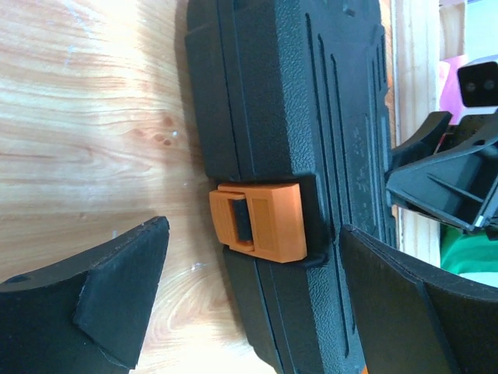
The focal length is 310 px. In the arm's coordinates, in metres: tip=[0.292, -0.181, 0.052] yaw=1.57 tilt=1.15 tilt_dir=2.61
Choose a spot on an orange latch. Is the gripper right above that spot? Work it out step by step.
Orange latch: pixel (275, 238)
Going straight down, the gripper lands at: (252, 227)
Error right in the picture ≈ 0.001 m
Error up in the picture ≈ -0.004 m
Picture right, in the arm's axes = (cos(yaw), sin(yaw)) = (cos(1.57), sin(1.57)) = (0.001, 1.000)
Picture up, in the arm's axes = (-sin(yaw), cos(yaw)) = (-1.000, 0.001)
Move = error right × picture right + error up × picture up = 0.001 × (0.001, 1.000) + (-0.004) × (-1.000, 0.001) = (0.004, 0.001) m
Target = tip + move = (0.292, -0.181) + (0.004, 0.001) = (0.296, -0.180) m
Length of the move = √(0.004² + 0.001²) = 0.004 m
Lined up (within 0.02 m)? 0.004 < 0.02, so yes
